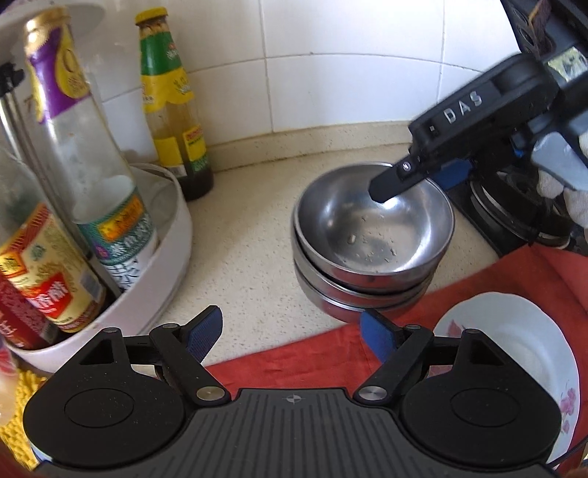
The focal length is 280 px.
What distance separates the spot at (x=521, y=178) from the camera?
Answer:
About 12.9 inches.
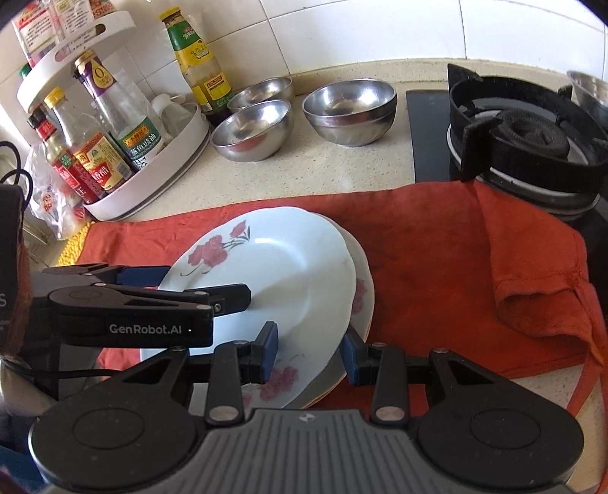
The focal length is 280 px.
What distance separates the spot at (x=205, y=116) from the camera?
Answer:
About 18.0 inches.
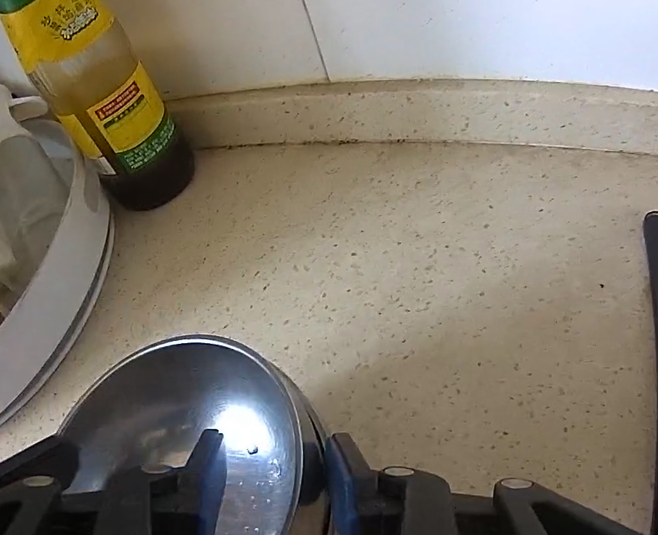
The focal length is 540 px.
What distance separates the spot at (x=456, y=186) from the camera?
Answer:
About 13.0 inches.
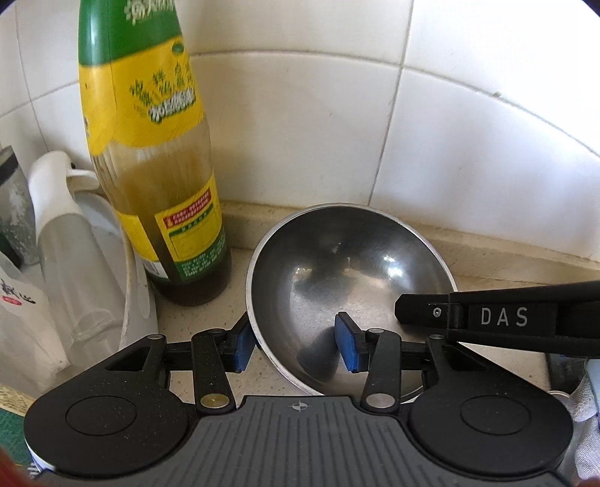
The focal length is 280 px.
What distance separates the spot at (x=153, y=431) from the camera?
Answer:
About 1.8 inches.
